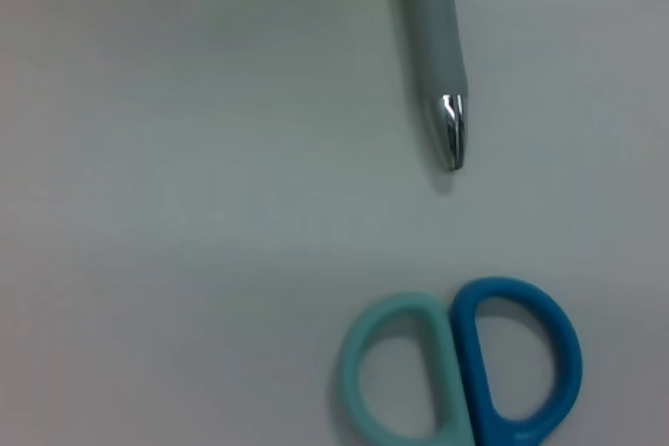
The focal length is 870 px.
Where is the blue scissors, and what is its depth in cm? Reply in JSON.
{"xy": [463, 380], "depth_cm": 19.2}
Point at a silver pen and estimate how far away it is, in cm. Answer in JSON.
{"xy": [428, 29], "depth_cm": 20.4}
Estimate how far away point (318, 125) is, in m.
0.206
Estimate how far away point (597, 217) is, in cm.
20.4
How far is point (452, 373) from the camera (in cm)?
19.1
